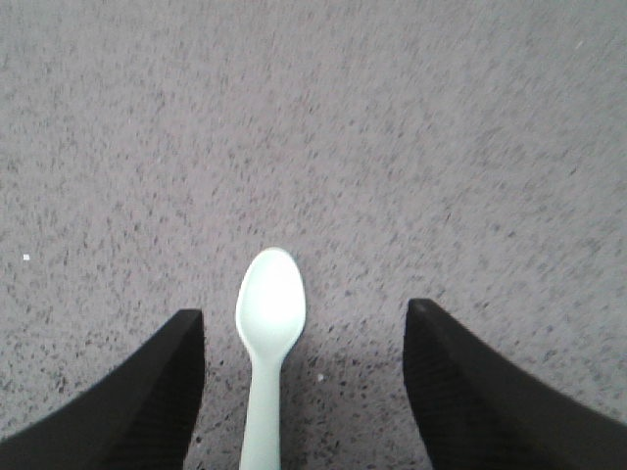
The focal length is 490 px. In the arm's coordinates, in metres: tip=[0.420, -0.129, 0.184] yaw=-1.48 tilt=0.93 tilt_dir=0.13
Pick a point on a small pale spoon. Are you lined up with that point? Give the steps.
Small pale spoon: pixel (270, 301)
Going straight down, the gripper lands at: (306, 420)
Gap right in the image ≈ -0.017 m
Gap up in the image ≈ 0.054 m
Image right, in the arm's axes = (cos(yaw), sin(yaw)) = (cos(-1.48), sin(-1.48)) = (0.091, -0.996)
Image up, in the arm's axes = (-sin(yaw), cos(yaw)) = (0.996, 0.091)
Move = gap right × image right + gap up × image up = -0.017 × (0.091, -0.996) + 0.054 × (0.996, 0.091) = (0.052, 0.022) m
New position = tip + move = (0.420, -0.129) + (0.052, 0.022) = (0.472, -0.107) m
Length of the move = √(0.052² + 0.022²) = 0.056 m
Lined up (within 0.02 m)? 0.056 ≥ 0.02, so no
